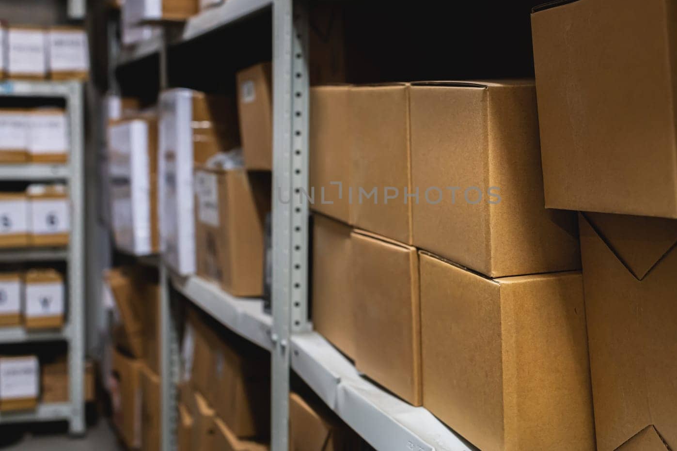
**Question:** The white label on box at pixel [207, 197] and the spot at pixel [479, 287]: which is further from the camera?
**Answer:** white label on box at pixel [207, 197]

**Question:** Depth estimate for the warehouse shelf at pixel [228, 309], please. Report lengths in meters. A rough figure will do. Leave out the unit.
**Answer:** 2.4

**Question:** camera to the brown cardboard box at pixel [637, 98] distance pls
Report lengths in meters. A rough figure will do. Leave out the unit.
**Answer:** 1.3

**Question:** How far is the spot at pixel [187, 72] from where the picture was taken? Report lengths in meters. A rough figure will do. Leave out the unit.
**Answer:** 3.4

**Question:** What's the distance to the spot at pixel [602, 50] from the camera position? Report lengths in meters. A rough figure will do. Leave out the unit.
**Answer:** 1.3

